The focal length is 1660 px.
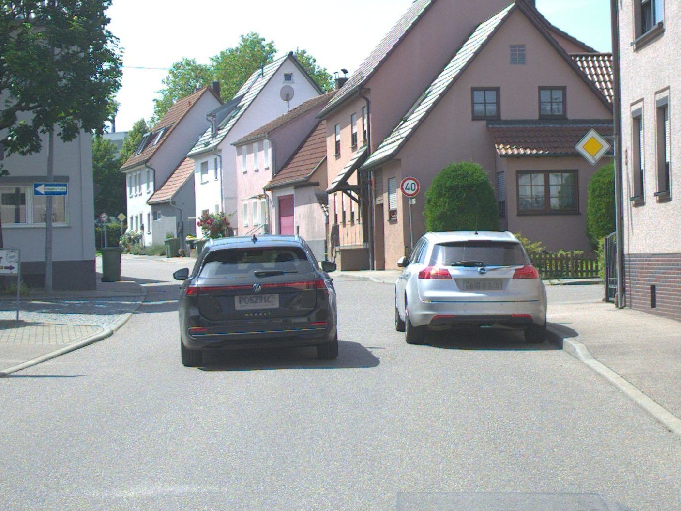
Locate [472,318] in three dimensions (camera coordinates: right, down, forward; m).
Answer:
(1.73, 0.83, 21.73)

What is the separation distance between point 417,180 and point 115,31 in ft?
51.4

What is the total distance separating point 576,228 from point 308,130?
29.7 m

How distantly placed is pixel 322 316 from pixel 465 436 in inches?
237

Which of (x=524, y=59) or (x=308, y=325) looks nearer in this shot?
(x=308, y=325)

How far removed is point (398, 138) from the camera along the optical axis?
176 ft

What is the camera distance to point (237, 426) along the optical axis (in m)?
12.7

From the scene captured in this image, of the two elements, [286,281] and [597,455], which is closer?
[597,455]

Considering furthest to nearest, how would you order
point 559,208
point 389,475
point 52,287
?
point 559,208, point 52,287, point 389,475

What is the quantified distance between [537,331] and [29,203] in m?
26.4

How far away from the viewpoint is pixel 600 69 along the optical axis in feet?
167

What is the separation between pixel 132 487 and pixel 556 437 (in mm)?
3477

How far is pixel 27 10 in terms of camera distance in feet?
116

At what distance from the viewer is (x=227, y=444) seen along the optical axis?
11.7 meters

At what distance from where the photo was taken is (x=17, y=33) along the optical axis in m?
37.5

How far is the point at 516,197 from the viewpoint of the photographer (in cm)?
5060

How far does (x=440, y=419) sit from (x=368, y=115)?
47.6 m

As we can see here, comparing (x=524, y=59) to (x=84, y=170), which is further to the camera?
(x=524, y=59)

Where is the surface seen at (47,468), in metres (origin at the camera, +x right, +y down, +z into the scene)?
(-1.93, 1.39, 10.93)

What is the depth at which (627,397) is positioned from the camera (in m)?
14.6

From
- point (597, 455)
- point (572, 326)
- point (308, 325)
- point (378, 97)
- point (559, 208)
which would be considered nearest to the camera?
point (597, 455)

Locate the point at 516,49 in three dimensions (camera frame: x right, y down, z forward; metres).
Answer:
(5.41, -6.26, 50.83)

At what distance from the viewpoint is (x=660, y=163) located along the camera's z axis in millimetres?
24820
